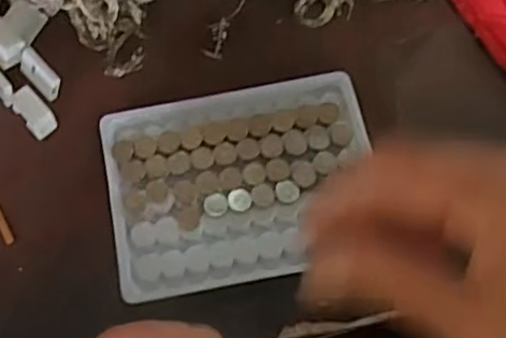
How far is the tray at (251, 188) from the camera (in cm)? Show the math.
Edge pixels: (107, 194), (370, 146)
True size ≈ 13.2 cm
Size in the image = √((370 − 107)² + (194 − 146)²) = 267 px
Focal length ≈ 690 px
Distance from the camera = focal length × true size ÷ size in the image = 690 × 13.2 ÷ 267 = 34.1 cm
